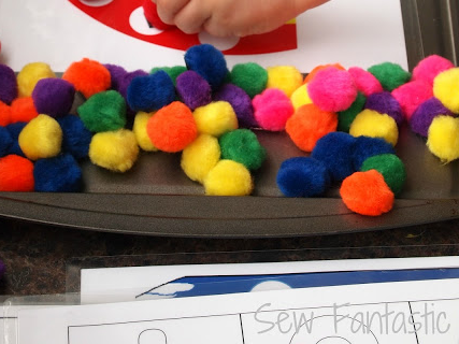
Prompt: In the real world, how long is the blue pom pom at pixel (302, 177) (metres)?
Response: 0.025 m

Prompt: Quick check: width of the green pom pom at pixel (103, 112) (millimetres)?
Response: 23 mm

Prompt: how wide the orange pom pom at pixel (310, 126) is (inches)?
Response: 1.0 in

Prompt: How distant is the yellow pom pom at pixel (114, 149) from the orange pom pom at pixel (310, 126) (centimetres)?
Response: 9.7 cm

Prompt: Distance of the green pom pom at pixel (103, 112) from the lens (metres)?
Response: 0.651 m

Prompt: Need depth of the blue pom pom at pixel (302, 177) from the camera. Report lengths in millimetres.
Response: 631 mm

